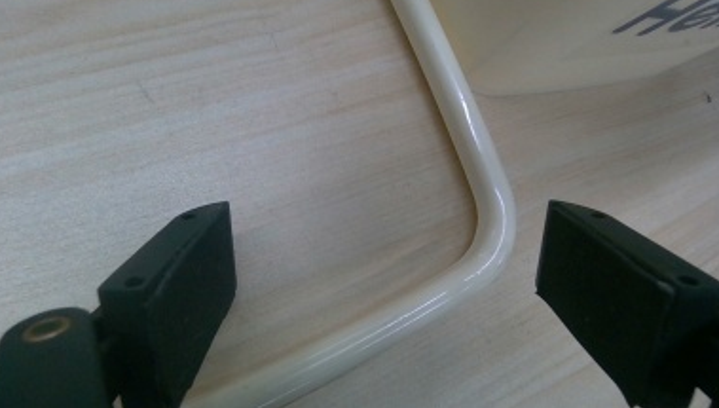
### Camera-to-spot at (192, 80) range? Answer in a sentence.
I'd say 5 inches.

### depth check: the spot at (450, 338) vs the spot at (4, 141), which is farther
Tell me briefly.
Farther: the spot at (450, 338)

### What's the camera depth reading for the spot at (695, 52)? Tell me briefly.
7 inches from the camera.

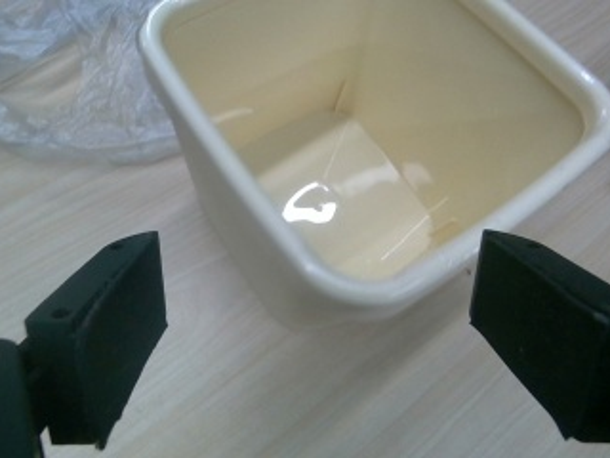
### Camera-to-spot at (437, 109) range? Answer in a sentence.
I'd say 11 inches.

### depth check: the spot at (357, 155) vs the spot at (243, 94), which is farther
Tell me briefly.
Farther: the spot at (357, 155)

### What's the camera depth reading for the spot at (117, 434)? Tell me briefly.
10 inches from the camera.

